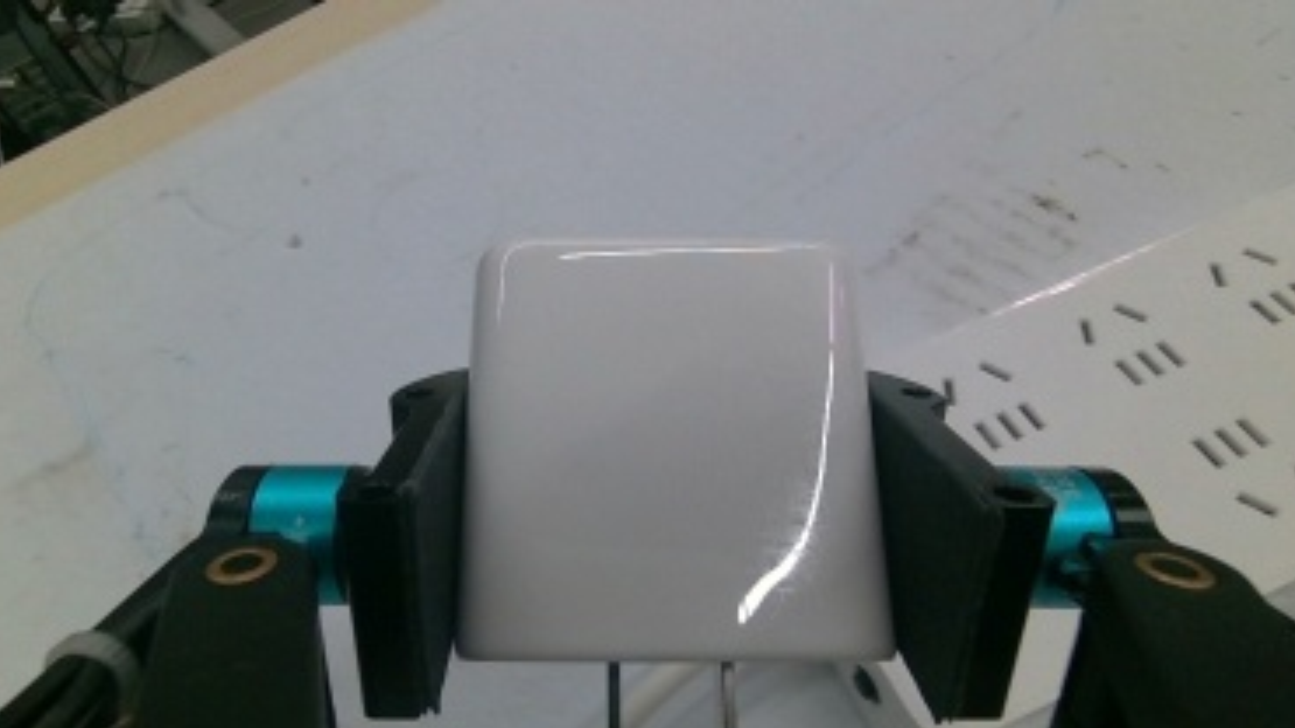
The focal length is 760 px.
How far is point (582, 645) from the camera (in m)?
0.072
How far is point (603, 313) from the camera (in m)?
0.081
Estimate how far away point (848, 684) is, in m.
0.182
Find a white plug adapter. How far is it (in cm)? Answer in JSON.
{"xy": [670, 526], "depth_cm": 7.4}
